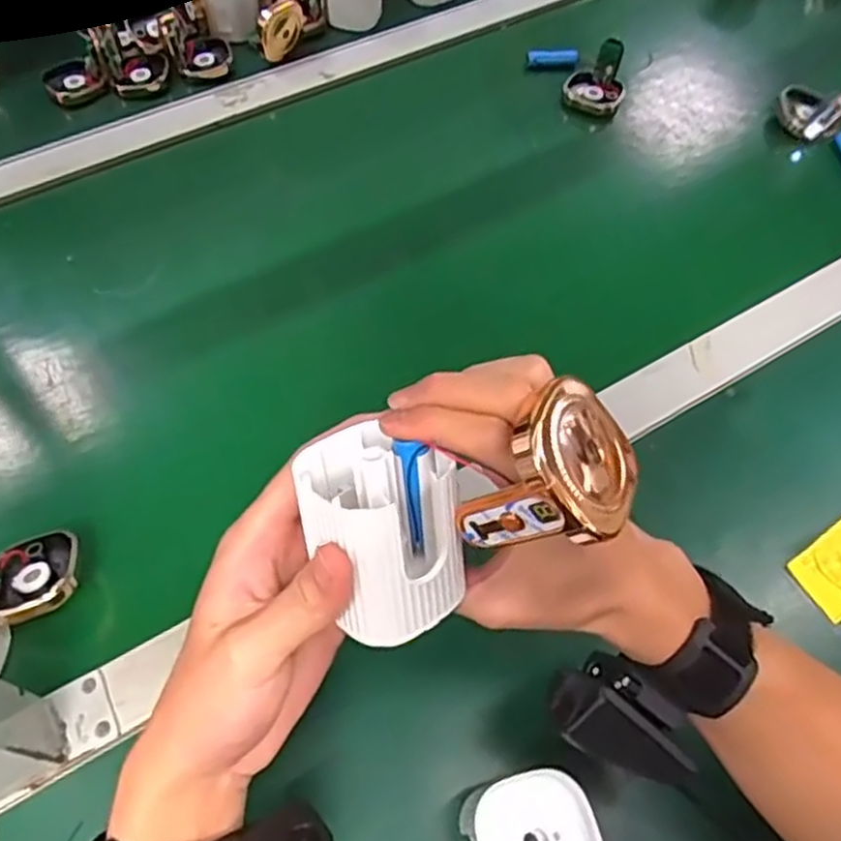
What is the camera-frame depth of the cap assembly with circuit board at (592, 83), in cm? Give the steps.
Edge pixels: (609, 37), (609, 118)
Real size parallel to the image plane ≈ 7.9 cm
Size in the image = 118 − 37 = 81 px
Focal length ≈ 740 px
Depth = focal length × real size / size in the image = 740 × 7.9 / 81 = 72.2 cm
